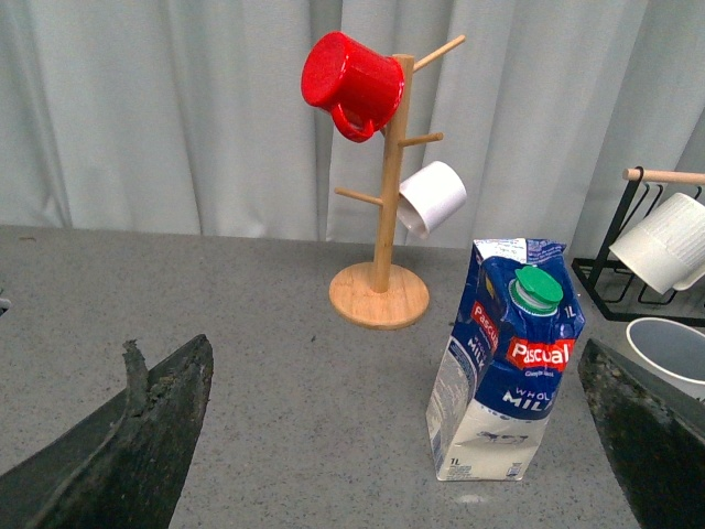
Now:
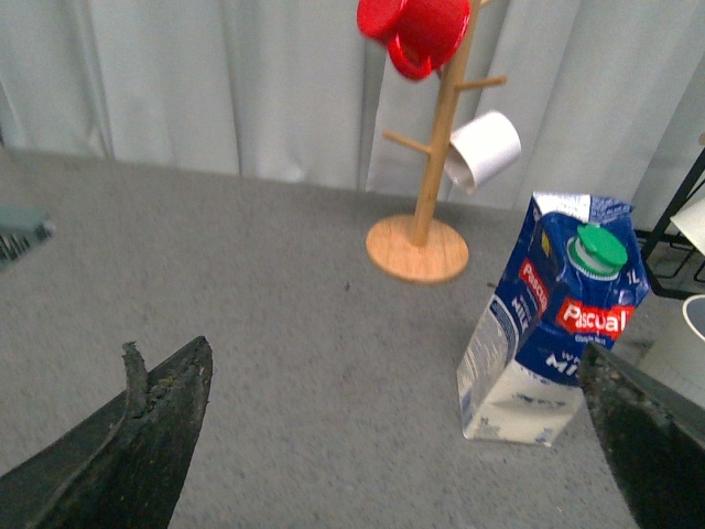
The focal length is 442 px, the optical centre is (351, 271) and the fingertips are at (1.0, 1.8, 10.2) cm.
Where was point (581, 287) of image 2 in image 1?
[524, 325]
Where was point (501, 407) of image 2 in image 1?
[469, 446]
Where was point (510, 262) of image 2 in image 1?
[462, 305]
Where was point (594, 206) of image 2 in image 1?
[530, 248]
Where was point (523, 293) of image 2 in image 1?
[477, 333]
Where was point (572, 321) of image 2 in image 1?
[520, 357]
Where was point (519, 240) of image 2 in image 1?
[467, 283]
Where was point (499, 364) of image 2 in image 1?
[462, 403]
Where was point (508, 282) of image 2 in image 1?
[462, 323]
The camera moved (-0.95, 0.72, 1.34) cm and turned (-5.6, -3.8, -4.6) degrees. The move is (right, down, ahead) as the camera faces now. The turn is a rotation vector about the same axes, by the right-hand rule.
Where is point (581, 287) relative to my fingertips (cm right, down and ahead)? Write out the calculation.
Match in image 1: (524, 325)
Lens distortion: small
With the camera's turn undone = (524, 325) rotated by (5.6, 3.8, 4.6) degrees = (554, 298)
Parallax in x = 554 - 581 = -27 px
Pixels from centre = 554 - 351 = 203 px
Depth = (focal length · move right - pixels from centre · move ahead) / parallax = (442 · (-0.95) - 203 · 1.34) / (-27) = (-419.9 - 272.02) / (-27) = -691.92 / (-27) = 25.6 cm
Right of the camera = (x - centre x) · depth / focal length = (581 - 351) · 25.6 / 442 = 13.3 cm
Down from the camera = (y - centre y) · depth / focal length = (287 - 271) · 25.6 / 442 = 0.9 cm
From the fingertips = (right, down, depth) - fingertips = (13.3, 0.9, 25.6) - (1.0, 1.8, 10.2) = (12.3, -0.9, 15.4) cm
Is that point where the fingertips would close? no
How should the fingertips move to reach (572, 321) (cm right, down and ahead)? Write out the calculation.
Match in image 1: (520, 357)
Lens distortion: small
With the camera's turn undone = (520, 357) rotated by (5.6, 3.8, 4.6) degrees = (546, 329)
Parallax in x = 546 - 572 = -26 px
Pixels from centre = 546 - 351 = 195 px
Depth = (focal length · move right - pixels from centre · move ahead) / parallax = (442 · (-0.95) - 195 · 1.34) / (-26) = (-419.9 - 261.3) / (-26) = -681.2 / (-26) = 26.2 cm
Right of the camera = (x - centre x) · depth / focal length = (572 - 351) · 26.2 / 442 = 13.1 cm
Down from the camera = (y - centre y) · depth / focal length = (321 - 271) · 26.2 / 442 = 3.0 cm
From the fingertips = (right, down, depth) - fingertips = (13.1, 3.0, 26.2) - (1.0, 1.8, 10.2) = (12.1, 1.2, 16.0) cm
Is that point where the fingertips would close? no
